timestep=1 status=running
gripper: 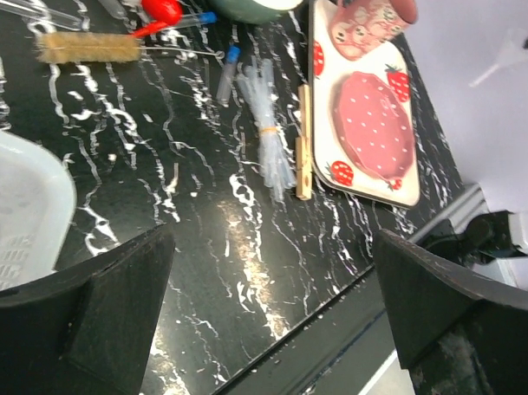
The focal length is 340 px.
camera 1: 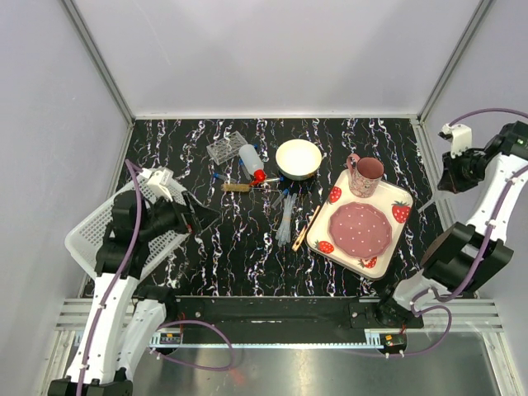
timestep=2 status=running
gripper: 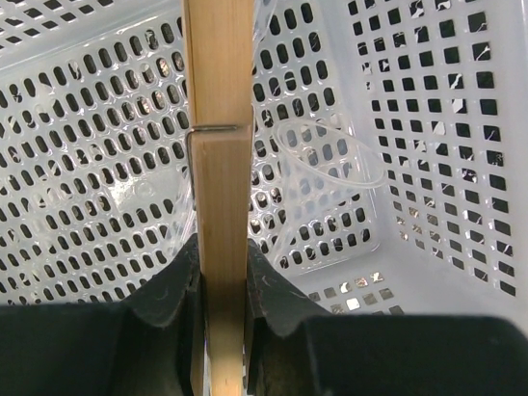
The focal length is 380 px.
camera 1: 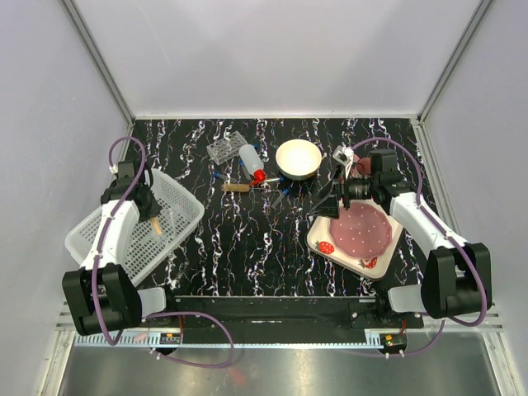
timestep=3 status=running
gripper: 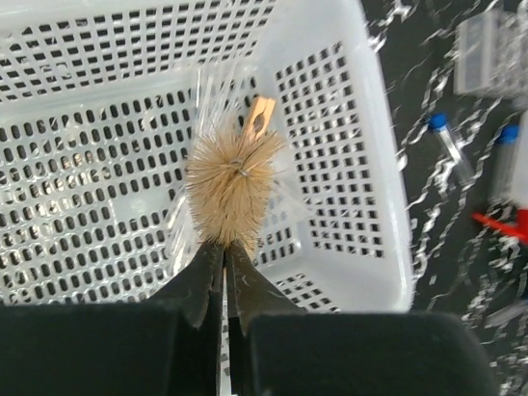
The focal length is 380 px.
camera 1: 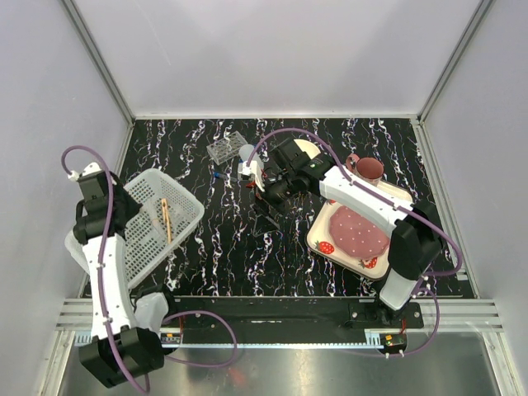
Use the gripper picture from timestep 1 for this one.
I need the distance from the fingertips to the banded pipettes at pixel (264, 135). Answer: 29.1 cm, roughly.
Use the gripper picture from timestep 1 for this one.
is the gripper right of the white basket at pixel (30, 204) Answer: yes
